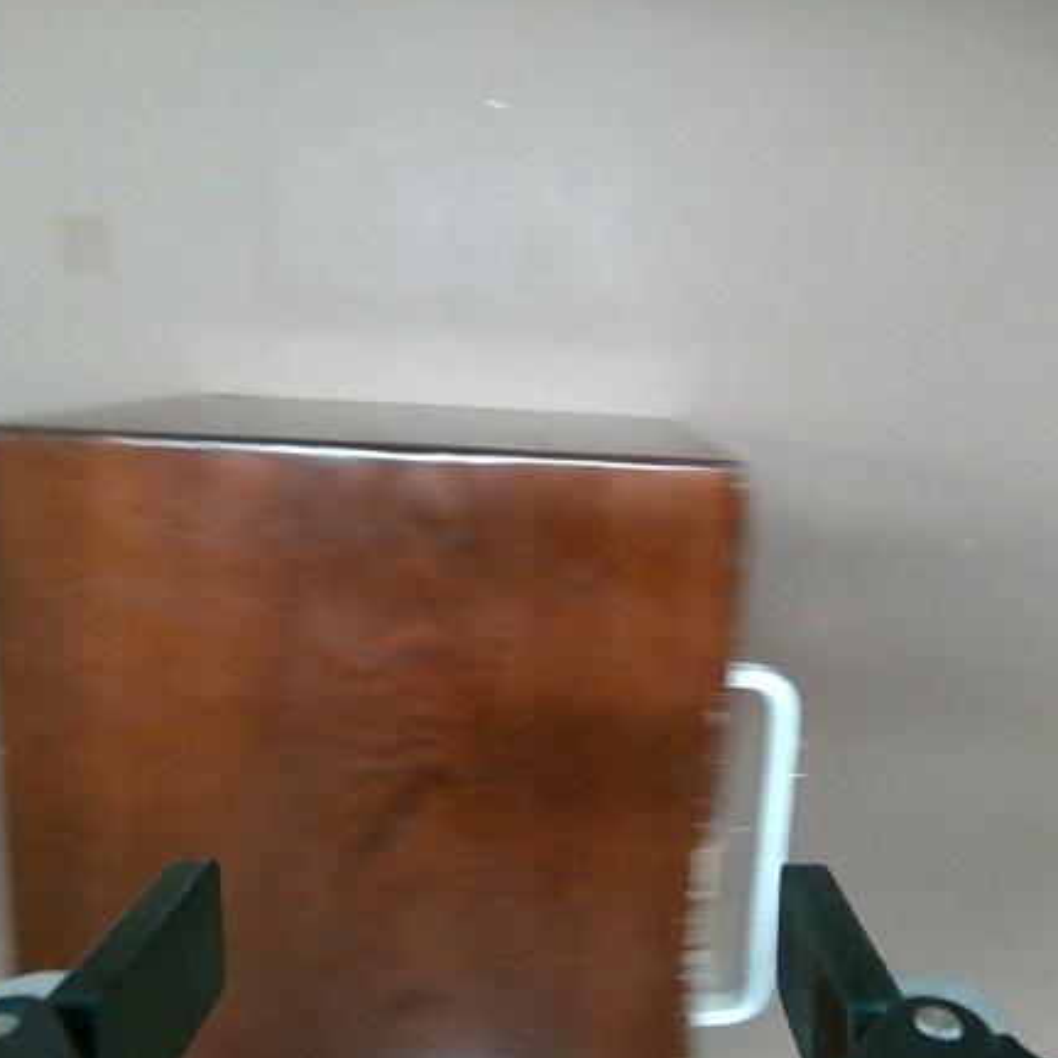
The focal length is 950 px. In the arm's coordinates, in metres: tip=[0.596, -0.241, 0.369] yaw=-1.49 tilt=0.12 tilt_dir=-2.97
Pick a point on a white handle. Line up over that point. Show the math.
White handle: at (780, 777)
Going straight down, the gripper lands at: (525, 609)
Offset right in the picture ~ 0.118 m
Offset up in the picture ~ -0.120 m
Picture right, in the arm's axes = (cos(yaw), sin(yaw)) = (cos(-1.49), sin(-1.49)) = (0.081, -0.997)
Picture up, in the arm's axes = (-sin(yaw), cos(yaw)) = (0.997, 0.081)
Move = offset right * picture right + offset up * picture up = 0.118 * (0.081, -0.997) + (-0.120) * (0.997, 0.081) = (-0.110, -0.127) m
New position = tip + move = (0.596, -0.241) + (-0.110, -0.127) = (0.486, -0.368) m
Distance to move = sqrt((-0.110)**2 + (-0.127)**2) = 0.168 m
Lined up to begin with (within 0.02 m)? 0.168 >= 0.02, so no
